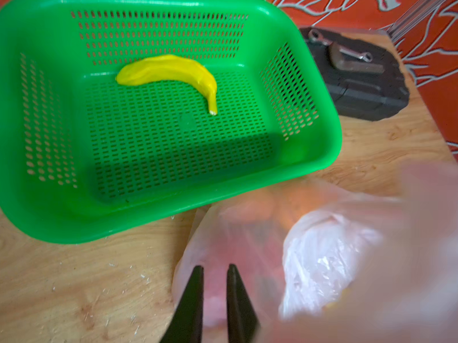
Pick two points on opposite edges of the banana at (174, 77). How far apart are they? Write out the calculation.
True span ≈ 13.3 cm
Edges: (131, 63), (216, 92)
Apparent span = √((216 - 131)² + (92 - 63)²) = 90 px
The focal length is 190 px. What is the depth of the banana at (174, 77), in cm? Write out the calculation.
Depth = focal length × true span / apparent span = 190 × 13.3 / 90 = 28.1 cm
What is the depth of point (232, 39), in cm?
32.7
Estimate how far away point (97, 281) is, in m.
0.229
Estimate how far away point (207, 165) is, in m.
0.300
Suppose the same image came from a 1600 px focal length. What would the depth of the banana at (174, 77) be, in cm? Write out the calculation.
Depth = focal length × true span / apparent span = 1600 × 13.3 / 90 = 236.4 cm
